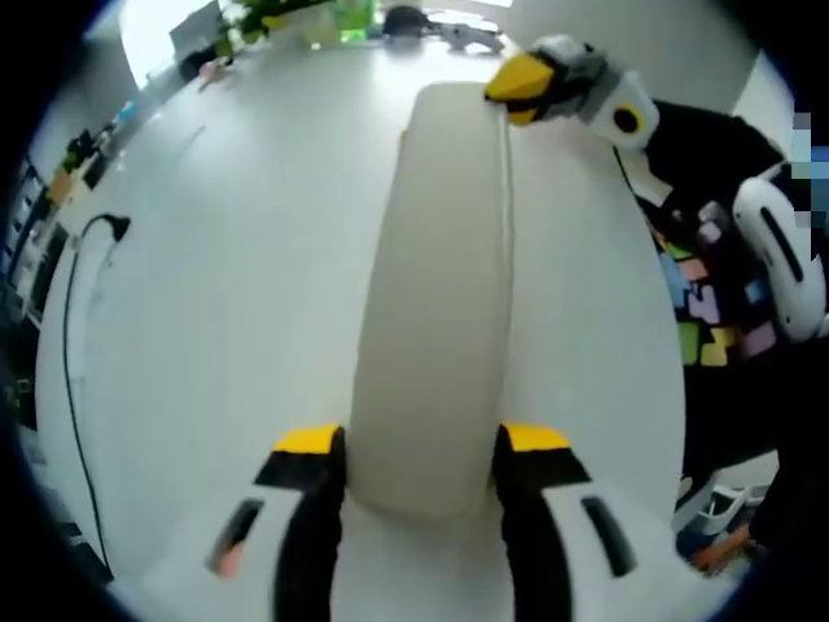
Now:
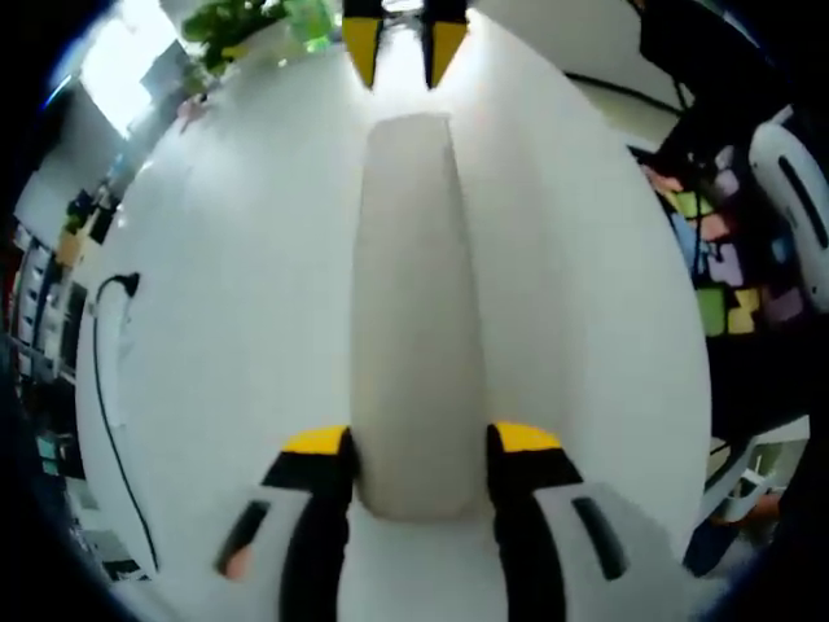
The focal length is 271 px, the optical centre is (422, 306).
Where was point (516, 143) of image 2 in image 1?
[536, 170]
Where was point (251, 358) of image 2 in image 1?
[244, 332]
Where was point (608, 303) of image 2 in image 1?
[605, 328]
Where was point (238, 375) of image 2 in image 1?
[226, 348]
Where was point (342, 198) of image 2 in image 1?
[366, 187]
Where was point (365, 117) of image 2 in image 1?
[396, 115]
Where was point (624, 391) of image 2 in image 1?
[613, 409]
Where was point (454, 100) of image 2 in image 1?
hidden
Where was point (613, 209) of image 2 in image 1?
[615, 246]
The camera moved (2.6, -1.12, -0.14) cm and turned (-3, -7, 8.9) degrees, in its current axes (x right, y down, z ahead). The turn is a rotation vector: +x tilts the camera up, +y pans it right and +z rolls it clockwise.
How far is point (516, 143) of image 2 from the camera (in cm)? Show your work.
Same point in image 1: (536, 170)
Lens distortion: too large to triangulate
Estimated depth: about 17.9 cm
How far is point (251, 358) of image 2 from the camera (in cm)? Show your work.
Same point in image 1: (244, 332)
Lens distortion: too large to triangulate
Estimated depth: about 14.8 cm
